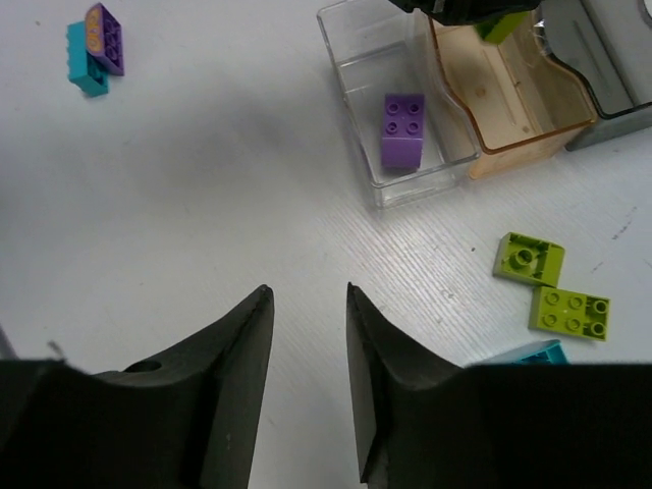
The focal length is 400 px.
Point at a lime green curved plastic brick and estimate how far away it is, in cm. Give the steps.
Pixel: (560, 311)
Edges: (566, 333), (574, 292)
Apparent size = sqrt((574 - 566)^2 + (333 - 292)^2) = 42 px
Physical size: about 3.1 cm
Depth = focal length * physical size / apparent size = 400 * 3.1 / 42 = 29.5 cm
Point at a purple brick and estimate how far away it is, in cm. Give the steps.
Pixel: (401, 150)
Edges: (400, 167), (405, 94)
Apparent size = sqrt((405 - 400)^2 + (167 - 94)^2) = 73 px
Physical size: about 5.8 cm
Depth = focal length * physical size / apparent size = 400 * 5.8 / 73 = 31.8 cm
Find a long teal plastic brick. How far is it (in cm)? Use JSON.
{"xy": [87, 73], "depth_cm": 38.4}
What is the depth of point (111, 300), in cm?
36.8
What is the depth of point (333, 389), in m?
0.32
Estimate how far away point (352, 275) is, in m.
0.34
